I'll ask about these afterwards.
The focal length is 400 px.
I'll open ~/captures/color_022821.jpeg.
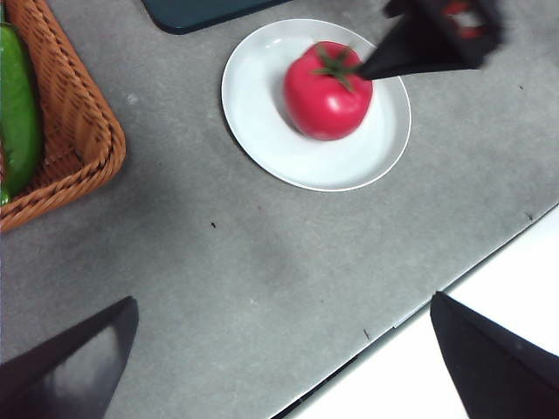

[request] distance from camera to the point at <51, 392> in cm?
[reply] 8.4
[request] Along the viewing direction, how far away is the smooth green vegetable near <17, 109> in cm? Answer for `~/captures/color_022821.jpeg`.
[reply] 29.7
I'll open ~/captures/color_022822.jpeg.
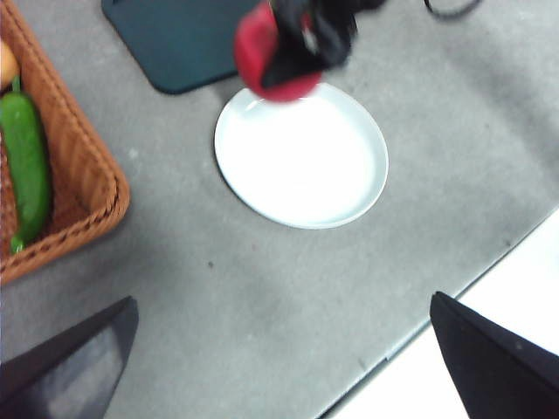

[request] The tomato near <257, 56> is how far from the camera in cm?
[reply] 31.1
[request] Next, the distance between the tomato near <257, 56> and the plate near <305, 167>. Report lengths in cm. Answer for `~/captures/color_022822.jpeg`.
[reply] 14.2
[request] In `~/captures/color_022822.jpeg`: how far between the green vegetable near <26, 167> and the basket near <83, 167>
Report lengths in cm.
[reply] 4.7
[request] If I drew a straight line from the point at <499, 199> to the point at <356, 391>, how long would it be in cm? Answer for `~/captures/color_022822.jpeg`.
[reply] 28.3
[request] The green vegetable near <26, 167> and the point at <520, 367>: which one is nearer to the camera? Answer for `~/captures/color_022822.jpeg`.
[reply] point at <520, 367>
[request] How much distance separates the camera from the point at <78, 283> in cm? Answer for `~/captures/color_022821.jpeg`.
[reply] 30.3
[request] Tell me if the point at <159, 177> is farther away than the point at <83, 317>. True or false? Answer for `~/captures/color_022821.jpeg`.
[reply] true
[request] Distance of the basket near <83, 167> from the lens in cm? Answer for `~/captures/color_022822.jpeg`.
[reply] 32.6
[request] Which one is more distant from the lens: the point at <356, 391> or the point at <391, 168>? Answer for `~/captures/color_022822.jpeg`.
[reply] point at <391, 168>
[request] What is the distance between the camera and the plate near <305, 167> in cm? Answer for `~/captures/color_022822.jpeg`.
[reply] 42.4
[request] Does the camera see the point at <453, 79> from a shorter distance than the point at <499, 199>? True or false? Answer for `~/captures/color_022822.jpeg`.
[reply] false
